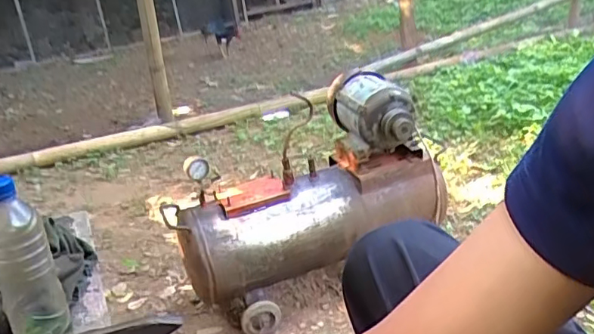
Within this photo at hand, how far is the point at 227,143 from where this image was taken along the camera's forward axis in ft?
8.327

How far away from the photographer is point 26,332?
65.3cm

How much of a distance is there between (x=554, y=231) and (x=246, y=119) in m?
2.474

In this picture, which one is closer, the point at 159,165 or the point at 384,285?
the point at 384,285

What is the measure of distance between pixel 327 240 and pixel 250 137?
128.6cm

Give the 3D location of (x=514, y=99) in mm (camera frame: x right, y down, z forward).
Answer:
(840, -262, 2108)

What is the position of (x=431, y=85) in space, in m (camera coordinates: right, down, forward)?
(0.640, -0.388, 2.601)

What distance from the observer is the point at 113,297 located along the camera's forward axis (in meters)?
1.476

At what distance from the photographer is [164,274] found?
1.577 metres

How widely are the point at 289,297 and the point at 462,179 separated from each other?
745 mm

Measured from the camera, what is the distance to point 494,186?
1772 millimetres

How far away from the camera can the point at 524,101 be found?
2.083 metres

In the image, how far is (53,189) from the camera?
217.5 centimetres

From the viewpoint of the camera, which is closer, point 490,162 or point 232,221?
point 232,221

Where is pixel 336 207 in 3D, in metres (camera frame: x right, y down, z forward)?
(0.095, 0.097, 1.305)

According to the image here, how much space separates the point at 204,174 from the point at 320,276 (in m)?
0.485

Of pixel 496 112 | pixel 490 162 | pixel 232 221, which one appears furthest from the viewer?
pixel 496 112

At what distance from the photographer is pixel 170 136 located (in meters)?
2.595

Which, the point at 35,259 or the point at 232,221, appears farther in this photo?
the point at 232,221

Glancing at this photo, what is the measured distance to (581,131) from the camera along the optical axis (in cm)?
25.2

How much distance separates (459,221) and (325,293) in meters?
0.504

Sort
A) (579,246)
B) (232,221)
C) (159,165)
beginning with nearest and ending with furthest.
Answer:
(579,246) → (232,221) → (159,165)

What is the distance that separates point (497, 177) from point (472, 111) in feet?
1.392
